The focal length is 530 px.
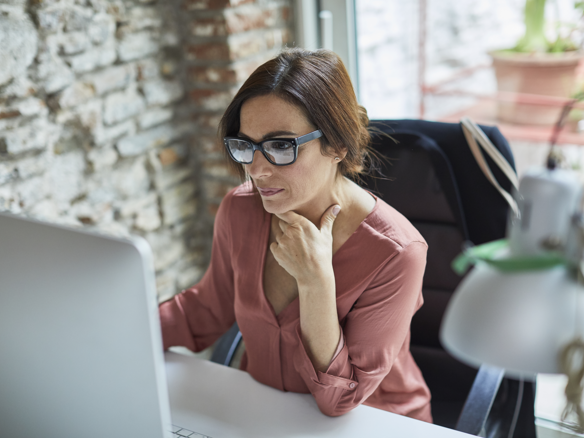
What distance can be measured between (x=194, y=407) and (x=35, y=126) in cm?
95

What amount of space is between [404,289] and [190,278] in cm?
131

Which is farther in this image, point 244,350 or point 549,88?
point 549,88

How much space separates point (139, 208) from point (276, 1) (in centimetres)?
97

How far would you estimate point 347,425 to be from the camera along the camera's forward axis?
1.00 metres

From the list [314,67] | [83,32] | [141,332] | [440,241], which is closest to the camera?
[141,332]

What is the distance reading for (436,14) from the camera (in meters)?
2.05

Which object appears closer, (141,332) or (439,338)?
(141,332)

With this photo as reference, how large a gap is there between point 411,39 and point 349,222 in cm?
131

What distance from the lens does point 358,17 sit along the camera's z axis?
7.05 feet

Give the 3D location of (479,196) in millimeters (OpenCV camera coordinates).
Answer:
(451, -54, 1270)

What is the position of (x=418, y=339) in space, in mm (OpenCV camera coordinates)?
(350, 334, 1464)

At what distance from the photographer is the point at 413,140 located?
1314 mm

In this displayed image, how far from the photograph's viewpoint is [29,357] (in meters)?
0.74

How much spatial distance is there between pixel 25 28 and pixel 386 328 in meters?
1.23

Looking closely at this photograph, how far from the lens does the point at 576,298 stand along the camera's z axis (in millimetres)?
483

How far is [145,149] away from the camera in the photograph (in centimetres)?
189

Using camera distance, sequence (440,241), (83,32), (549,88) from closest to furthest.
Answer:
(440,241) → (83,32) → (549,88)

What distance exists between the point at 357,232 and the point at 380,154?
0.30 metres

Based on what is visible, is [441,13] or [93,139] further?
[441,13]

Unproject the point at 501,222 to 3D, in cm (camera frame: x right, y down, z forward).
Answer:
(50, 1, 126)

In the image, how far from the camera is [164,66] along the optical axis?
1922mm

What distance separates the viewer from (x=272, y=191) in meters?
1.13
